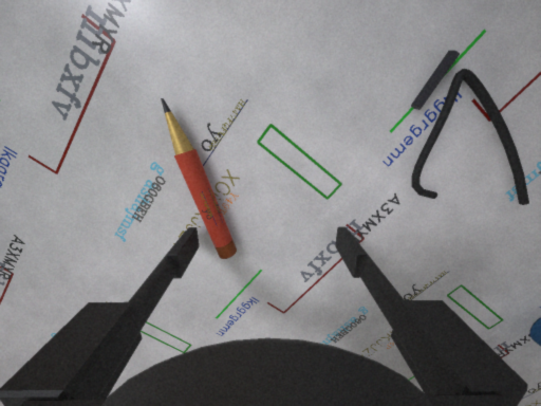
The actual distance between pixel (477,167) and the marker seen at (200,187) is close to 19.0cm.
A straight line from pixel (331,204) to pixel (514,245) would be 15.2cm long.
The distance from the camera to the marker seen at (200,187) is 13.6cm.
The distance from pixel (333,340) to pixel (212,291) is 12.7cm.
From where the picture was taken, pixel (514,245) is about 16.5cm away.
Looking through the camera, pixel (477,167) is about 14.4cm away.
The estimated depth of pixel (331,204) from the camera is 15.4cm.
